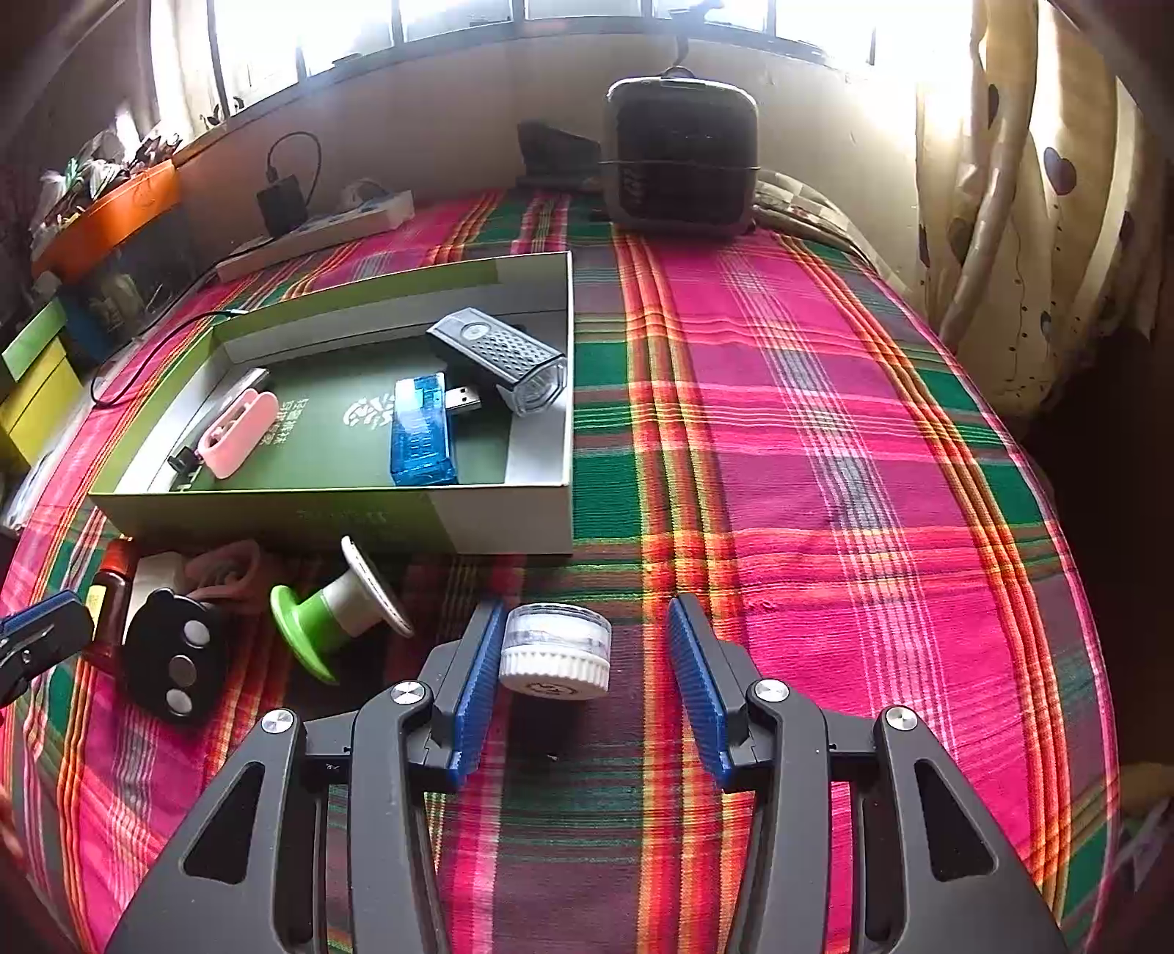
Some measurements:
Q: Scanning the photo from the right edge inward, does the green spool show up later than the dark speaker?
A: yes
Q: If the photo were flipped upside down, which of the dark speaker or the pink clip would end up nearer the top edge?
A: the pink clip
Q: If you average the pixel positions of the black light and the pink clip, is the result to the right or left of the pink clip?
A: right
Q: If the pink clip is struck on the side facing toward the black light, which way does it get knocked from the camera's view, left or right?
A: left
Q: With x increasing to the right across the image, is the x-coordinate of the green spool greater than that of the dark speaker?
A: no
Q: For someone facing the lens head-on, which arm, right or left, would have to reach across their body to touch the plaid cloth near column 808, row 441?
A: right
